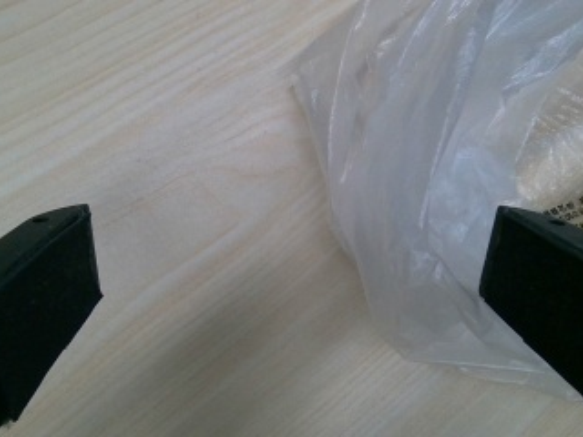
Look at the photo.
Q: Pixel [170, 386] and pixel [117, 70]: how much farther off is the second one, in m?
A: 0.023
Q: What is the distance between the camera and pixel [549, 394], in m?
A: 0.155
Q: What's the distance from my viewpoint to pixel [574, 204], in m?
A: 0.166
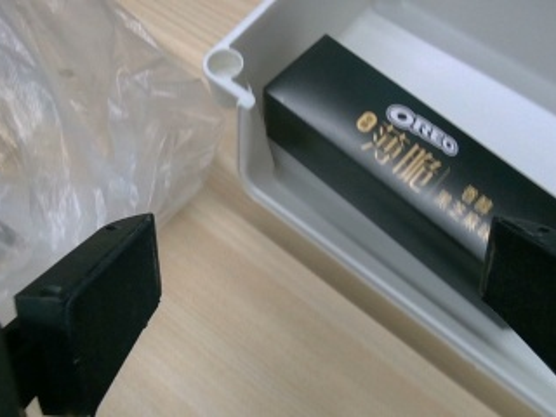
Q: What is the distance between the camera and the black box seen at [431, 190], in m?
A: 0.179
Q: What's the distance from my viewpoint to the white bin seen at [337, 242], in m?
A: 0.232
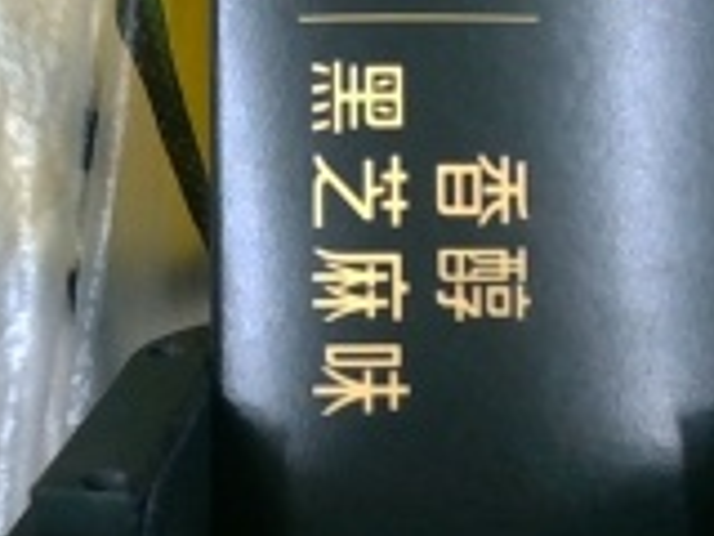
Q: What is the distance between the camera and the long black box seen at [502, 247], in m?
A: 0.086
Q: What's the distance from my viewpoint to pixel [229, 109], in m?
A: 0.088
